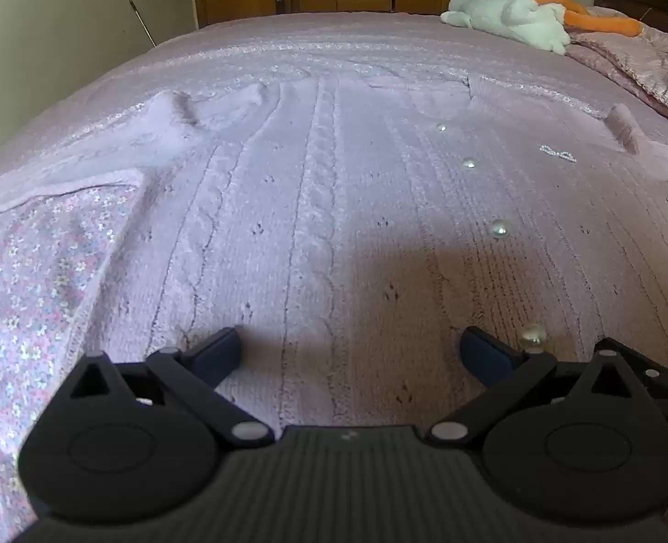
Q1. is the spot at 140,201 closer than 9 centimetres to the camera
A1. no

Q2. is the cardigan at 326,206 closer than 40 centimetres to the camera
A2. yes

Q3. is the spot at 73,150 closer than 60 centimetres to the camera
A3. yes

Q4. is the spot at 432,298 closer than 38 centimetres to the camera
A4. yes

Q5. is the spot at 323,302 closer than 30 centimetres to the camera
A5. yes

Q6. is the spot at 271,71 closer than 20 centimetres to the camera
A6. no

